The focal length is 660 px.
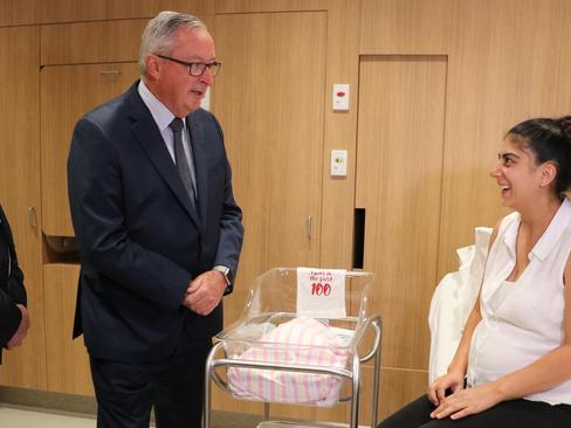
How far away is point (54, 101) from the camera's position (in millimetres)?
3633

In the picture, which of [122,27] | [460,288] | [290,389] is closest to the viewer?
[290,389]

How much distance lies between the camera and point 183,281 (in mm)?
1881

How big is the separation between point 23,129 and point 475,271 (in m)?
2.55

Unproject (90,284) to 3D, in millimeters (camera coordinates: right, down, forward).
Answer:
(-582, 212, 1943)

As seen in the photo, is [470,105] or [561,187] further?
[470,105]

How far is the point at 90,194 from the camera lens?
1.84 meters

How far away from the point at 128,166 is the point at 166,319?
1.54ft

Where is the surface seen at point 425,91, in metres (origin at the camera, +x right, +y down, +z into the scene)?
(0.69, -0.61, 3.31)

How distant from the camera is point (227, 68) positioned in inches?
135

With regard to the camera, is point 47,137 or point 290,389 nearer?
point 290,389

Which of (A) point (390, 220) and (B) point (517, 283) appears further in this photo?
(A) point (390, 220)

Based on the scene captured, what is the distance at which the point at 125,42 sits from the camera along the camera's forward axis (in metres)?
3.52

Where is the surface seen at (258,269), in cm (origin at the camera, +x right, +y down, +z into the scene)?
(-15, 30, 351)

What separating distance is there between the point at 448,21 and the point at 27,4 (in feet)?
7.46

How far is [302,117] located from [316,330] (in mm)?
1678

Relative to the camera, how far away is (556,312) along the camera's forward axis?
1833mm

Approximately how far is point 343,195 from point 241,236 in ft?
4.02

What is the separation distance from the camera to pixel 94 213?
1832mm

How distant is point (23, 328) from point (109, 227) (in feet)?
1.55

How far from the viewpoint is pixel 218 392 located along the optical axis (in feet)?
11.6

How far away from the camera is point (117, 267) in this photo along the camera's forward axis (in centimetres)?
183

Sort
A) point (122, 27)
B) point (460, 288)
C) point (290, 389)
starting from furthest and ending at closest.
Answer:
point (122, 27) > point (460, 288) > point (290, 389)
